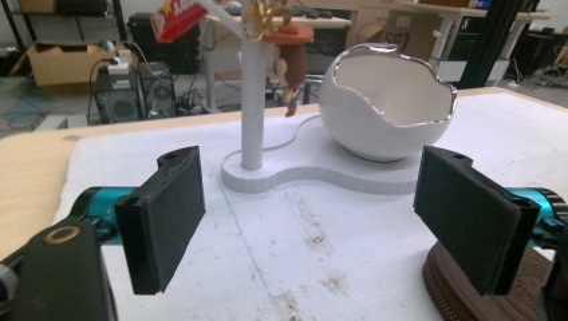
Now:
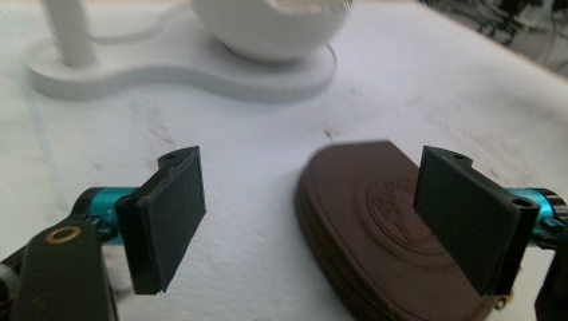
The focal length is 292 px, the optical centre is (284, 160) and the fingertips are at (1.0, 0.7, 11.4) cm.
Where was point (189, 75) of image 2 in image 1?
[322, 173]
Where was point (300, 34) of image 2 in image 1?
[404, 138]
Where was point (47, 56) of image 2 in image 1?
[232, 161]
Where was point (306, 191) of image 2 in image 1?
[437, 268]
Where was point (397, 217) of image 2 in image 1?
[529, 299]
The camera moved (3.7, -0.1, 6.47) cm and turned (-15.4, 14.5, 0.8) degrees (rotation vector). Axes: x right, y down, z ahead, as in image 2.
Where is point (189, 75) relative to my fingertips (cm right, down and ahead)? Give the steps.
Same point in image 1: (322, 173)
Lens distortion: small
With the camera's turn undone = (322, 173) rotated by (15.4, -14.5, -0.8) degrees = (247, 93)
Parallax in x = 247 − 189 = 58 px
Pixels from centre = 247 − 284 = -37 px
Depth = (focal length × move right − pixels from centre × move ahead) / parallax = (292 × 3.7 − (-37) × 6.47) / 58 = (1080.4 − (-239.39)) / 58 = 1319.79 / 58 = 22.8 cm
Right of the camera = (x − centre x) × depth / focal length = (189 − 284) × 22.8 / 292 = -7.4 cm
Down from the camera = (y − centre y) × depth / focal length = (75 − 160) × 22.8 / 292 = -6.6 cm
From the fingertips = (right, down, depth) − fingertips = (-7.4, -6.6, 22.8) − (1.0, 0.7, 11.4) = (-8.4, -7.3, 11.4) cm
Between the fingers? no
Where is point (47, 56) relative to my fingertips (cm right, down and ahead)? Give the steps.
Same point in image 1: (232, 161)
Lens distortion: small
With the camera's turn undone = (232, 161) rotated by (15.4, -14.5, -0.8) degrees = (146, 78)
Parallax in x = 146 − 47 = 99 px
Pixels from centre = 146 − 284 = -138 px
Depth = (focal length × move right − pixels from centre × move ahead) / parallax = (292 × 3.7 − (-138) × 6.47) / 99 = (1080.4 − (-892.86)) / 99 = 1973.26 / 99 = 19.9 cm
Right of the camera ≈ -16.3 cm
Down from the camera ≈ -7.2 cm
From the fingertips = (right, down, depth) − fingertips = (-16.3, -7.2, 19.9) − (1.0, 0.7, 11.4) = (-17.3, -7.9, 8.5) cm
Between the fingers? no
